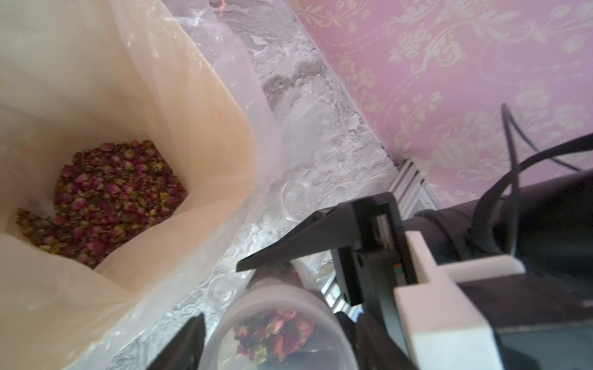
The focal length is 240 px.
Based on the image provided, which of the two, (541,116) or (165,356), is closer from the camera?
(165,356)

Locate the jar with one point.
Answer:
(276,354)

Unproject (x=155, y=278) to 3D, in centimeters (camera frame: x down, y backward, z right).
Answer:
(4.8, -12.4, -7.6)

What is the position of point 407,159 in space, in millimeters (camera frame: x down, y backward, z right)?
(-69, -724, 321)

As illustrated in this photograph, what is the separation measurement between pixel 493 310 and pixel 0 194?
0.397 meters

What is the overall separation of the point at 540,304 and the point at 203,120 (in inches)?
8.23

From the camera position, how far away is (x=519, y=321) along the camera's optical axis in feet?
0.208

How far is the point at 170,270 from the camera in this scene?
12.9cm

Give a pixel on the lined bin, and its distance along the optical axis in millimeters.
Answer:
[234, 128], 186 millimeters

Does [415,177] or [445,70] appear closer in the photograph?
[445,70]

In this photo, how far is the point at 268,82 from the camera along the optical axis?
1.729 ft

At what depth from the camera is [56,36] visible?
0.600 feet

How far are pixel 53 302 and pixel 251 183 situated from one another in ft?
0.411

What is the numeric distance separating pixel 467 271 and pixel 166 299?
0.147m

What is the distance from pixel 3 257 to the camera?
11.8cm

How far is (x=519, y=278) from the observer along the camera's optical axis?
0.268 feet

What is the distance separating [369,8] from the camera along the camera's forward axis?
0.569 meters

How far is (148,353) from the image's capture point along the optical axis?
0.321 meters

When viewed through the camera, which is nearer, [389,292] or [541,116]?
[389,292]
